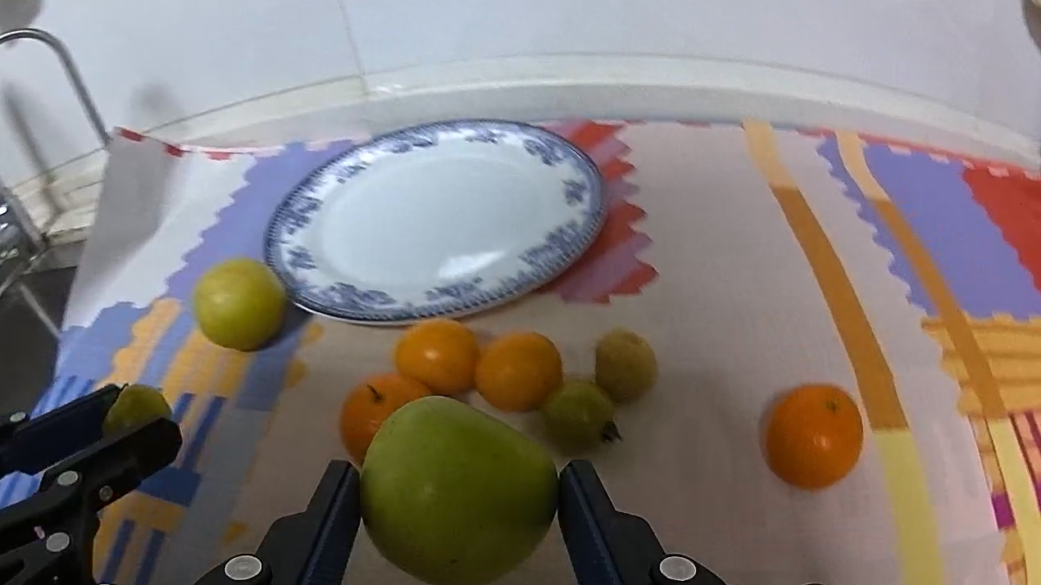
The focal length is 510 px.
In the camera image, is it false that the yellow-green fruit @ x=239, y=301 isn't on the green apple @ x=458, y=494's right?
no

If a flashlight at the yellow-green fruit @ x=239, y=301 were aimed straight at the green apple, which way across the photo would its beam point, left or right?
right

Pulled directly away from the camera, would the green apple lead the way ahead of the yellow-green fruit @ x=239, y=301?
no

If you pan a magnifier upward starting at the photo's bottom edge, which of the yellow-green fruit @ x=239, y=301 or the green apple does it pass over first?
the green apple

